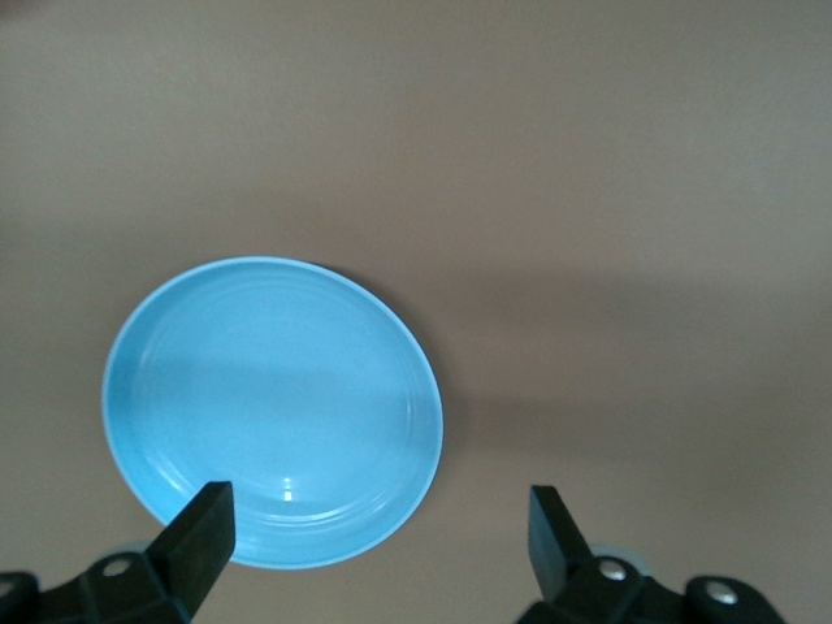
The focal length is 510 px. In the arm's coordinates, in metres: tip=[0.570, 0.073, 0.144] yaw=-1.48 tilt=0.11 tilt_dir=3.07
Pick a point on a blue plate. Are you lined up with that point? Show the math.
Blue plate: at (261, 373)
Spot straight below the gripper: (402, 362)
Offset right in the picture: about -0.086 m
Offset up in the picture: about -0.008 m
Picture right, in the arm's axes = (cos(yaw), sin(yaw)) = (cos(-1.48), sin(-1.48)) = (0.091, -0.996)
Picture up, in the arm's axes = (-sin(yaw), cos(yaw)) = (0.996, 0.091)
Move = offset right * picture right + offset up * picture up = -0.086 * (0.091, -0.996) + (-0.008) * (0.996, 0.091) = (-0.016, 0.085) m
Target = tip + move = (0.570, 0.073) + (-0.016, 0.085) = (0.554, 0.158) m
Length of the move = sqrt((-0.016)^2 + 0.085^2) = 0.086 m
Lined up (within 0.02 m)? 0.086 >= 0.02, so no
